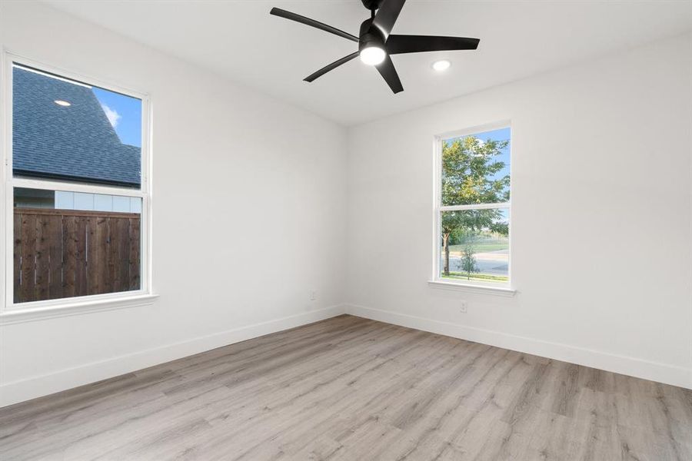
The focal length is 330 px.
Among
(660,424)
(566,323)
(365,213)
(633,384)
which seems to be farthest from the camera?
(365,213)

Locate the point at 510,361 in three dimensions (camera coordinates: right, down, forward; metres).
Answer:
(1.52, 1.21, 3.07)

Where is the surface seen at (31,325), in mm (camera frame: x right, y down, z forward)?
(-2184, 660, 2312)

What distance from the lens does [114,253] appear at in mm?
2805

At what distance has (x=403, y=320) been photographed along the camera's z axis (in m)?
4.24

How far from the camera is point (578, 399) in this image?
7.83 feet

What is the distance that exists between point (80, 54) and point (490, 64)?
3.40 meters

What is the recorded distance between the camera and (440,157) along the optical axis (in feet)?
13.3

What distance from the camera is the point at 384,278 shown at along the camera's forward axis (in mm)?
4465

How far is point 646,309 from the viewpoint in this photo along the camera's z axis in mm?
2742

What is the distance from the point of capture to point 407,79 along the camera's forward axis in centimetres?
338

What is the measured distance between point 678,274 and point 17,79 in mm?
5141

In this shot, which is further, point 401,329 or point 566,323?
point 401,329

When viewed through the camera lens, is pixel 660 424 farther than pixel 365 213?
No

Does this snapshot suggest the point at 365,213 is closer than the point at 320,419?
No

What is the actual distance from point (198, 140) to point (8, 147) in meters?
1.33

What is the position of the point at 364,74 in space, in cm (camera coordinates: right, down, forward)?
(19, -154, 329)

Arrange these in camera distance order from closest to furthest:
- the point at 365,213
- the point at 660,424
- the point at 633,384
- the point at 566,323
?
1. the point at 660,424
2. the point at 633,384
3. the point at 566,323
4. the point at 365,213

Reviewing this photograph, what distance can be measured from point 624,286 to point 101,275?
172 inches

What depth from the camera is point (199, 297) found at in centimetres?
323

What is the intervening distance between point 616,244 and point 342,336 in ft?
9.08

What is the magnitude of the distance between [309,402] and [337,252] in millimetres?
2636

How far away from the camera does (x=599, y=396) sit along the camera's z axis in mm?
2432
